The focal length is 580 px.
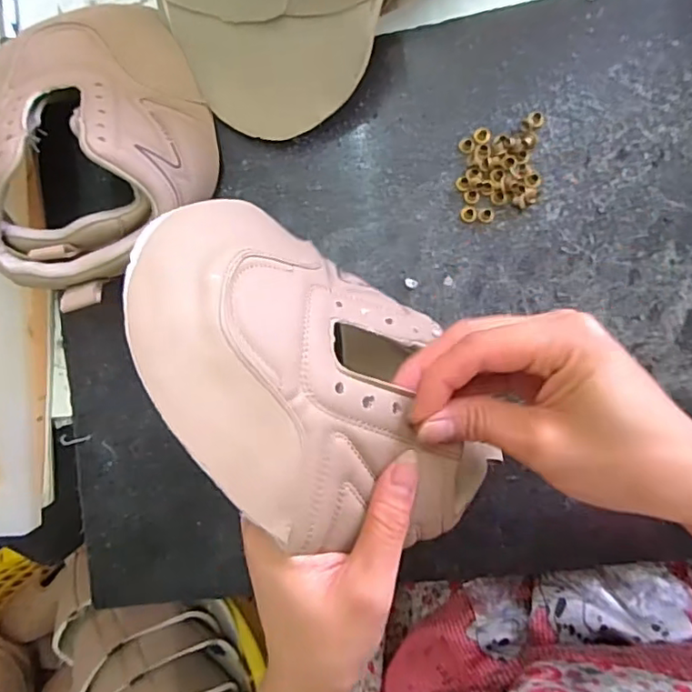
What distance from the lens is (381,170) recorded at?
1.205 ft

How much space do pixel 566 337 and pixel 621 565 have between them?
21.7 centimetres

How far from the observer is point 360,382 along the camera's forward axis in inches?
10.11

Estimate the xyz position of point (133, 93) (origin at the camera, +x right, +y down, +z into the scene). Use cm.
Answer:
(-13.0, -15.5, 32.5)

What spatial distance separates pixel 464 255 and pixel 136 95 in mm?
225

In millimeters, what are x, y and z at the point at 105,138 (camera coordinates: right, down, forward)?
(-130, -113, 291)

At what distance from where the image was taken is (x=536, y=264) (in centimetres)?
36.5

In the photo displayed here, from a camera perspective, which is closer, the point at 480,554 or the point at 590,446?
the point at 590,446

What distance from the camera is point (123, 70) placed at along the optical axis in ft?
1.077

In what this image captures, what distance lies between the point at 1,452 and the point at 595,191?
16.63 inches

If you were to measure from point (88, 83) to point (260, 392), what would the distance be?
23.0 cm

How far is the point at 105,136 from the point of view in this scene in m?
0.291

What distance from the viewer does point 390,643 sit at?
45.0cm

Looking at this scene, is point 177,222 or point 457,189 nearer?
point 177,222

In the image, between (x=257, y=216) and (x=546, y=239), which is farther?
(x=546, y=239)

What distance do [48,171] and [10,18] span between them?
0.413 feet

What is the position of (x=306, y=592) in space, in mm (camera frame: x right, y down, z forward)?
(-18, 96, 249)

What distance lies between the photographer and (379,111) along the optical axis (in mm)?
365

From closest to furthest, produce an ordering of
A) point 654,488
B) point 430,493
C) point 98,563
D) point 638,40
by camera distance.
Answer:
point 654,488 → point 430,493 → point 638,40 → point 98,563

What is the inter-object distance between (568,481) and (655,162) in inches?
8.77

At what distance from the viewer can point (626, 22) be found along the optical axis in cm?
35.1

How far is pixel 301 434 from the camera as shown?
23.9cm

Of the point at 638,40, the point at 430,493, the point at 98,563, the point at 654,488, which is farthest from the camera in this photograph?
the point at 98,563
